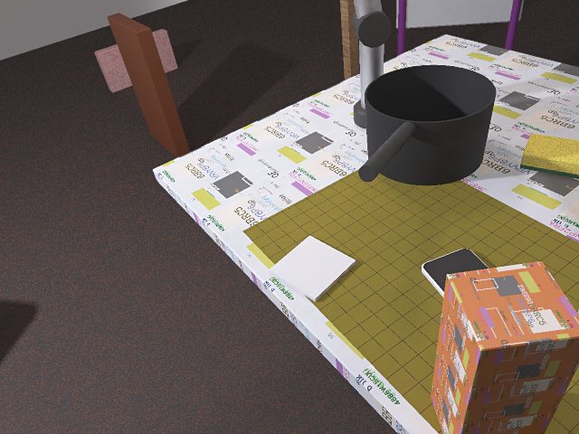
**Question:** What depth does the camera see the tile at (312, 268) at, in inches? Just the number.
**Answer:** 24.5

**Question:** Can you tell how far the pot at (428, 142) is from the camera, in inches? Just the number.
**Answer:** 26.7

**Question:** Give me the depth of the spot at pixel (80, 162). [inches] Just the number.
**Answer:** 94.4

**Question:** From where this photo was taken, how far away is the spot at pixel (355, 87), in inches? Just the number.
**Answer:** 40.6

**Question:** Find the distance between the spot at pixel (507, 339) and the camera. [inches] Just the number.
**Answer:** 11.9

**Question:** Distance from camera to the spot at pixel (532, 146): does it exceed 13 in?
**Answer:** Yes.

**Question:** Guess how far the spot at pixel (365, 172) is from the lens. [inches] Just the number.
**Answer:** 21.7

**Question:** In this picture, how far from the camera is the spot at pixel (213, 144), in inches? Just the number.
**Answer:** 36.3

